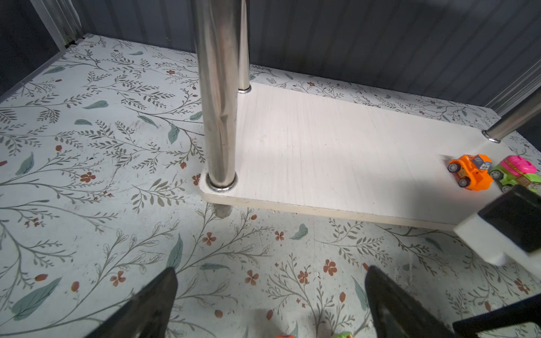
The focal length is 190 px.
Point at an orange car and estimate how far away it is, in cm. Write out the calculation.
Position in the image: (468, 168)
Edge pixels: (469, 155), (470, 190)
Apparent span = √((470 - 469)² + (190 - 155)²) = 35 px
Actual span ≈ 4.4 cm
Distance from the camera = focal length × actual span / apparent span = 190 × 4.4 / 35 = 23.9 cm
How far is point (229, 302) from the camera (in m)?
0.19
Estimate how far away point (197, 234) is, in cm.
21.9
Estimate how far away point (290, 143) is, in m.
0.24
